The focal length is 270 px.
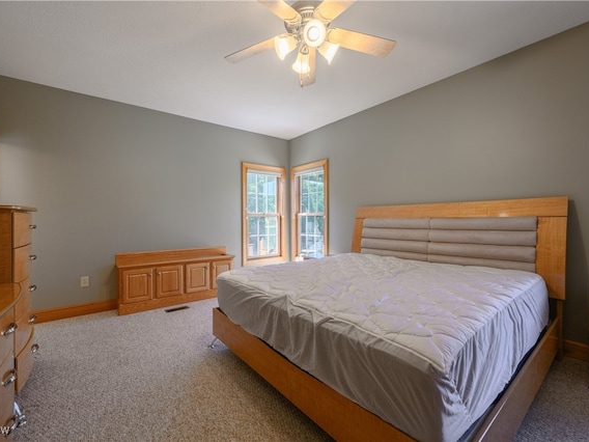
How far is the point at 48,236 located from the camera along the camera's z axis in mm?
2999

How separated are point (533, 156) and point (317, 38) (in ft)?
7.37

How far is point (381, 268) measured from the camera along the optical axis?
2.66m

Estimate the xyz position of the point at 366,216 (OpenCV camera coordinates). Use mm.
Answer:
(998, -66, 3804)

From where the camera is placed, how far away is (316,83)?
3108mm

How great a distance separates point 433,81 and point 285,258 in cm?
360

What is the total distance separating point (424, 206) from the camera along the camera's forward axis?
3.22m

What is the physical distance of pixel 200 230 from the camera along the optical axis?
4.19 meters

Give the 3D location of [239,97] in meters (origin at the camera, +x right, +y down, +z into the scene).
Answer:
(-0.71, -1.56, 3.36)

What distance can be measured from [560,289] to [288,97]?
10.8ft

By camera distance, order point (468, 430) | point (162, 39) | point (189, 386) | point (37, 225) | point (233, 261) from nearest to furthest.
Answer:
1. point (468, 430)
2. point (189, 386)
3. point (162, 39)
4. point (37, 225)
5. point (233, 261)

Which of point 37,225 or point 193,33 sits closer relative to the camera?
point 193,33

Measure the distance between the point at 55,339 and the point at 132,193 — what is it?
1.85m

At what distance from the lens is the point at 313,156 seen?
474cm

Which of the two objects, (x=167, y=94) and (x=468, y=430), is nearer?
(x=468, y=430)

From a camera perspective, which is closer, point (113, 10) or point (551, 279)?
point (113, 10)

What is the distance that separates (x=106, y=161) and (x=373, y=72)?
3399 mm

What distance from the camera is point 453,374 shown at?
3.33ft

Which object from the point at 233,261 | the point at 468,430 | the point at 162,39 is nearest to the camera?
the point at 468,430

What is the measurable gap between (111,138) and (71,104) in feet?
1.74

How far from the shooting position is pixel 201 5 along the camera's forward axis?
75.1 inches

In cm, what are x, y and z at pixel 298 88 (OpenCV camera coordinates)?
(4, -157, 320)

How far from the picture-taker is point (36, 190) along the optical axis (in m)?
2.94
